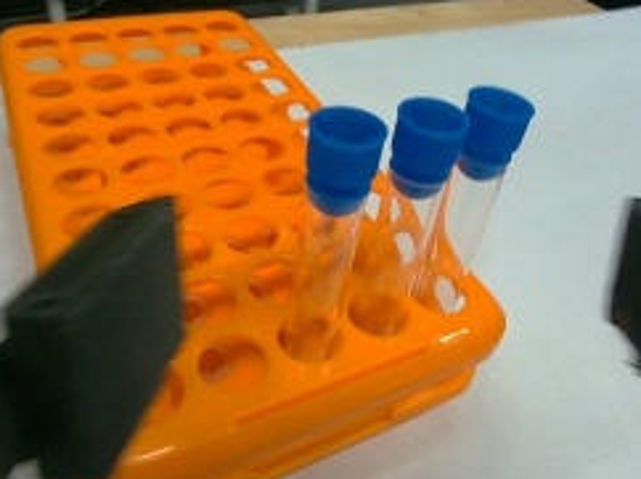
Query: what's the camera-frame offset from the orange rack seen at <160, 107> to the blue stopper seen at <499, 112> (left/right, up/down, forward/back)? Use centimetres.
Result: right by 11.7 cm; down by 2.3 cm; back by 11.7 cm
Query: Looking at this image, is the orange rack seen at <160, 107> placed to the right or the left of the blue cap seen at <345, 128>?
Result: left
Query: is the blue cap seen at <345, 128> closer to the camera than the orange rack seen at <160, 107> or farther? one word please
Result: closer
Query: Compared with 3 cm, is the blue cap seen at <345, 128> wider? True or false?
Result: false
